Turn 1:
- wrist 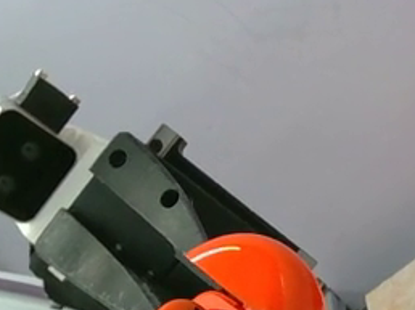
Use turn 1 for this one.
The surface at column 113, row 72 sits 66.4 cm from the camera.
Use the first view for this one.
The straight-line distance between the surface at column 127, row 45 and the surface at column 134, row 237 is 42.8 cm.
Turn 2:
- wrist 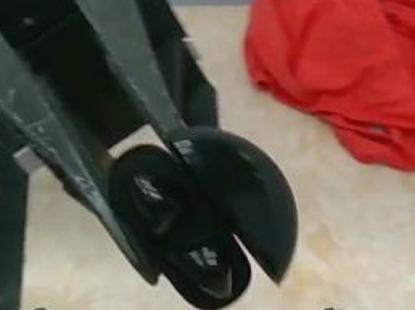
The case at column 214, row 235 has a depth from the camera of 16.1 cm.
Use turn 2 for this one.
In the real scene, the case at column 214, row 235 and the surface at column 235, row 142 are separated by 2.6 cm, point to point.
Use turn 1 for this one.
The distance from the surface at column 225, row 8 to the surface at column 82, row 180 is 39.4 cm.
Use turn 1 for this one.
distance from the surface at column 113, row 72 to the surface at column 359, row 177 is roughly 27.8 cm
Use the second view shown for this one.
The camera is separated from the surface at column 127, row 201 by 16.4 cm.
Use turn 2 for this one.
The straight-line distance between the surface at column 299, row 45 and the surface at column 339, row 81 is 5.1 cm.
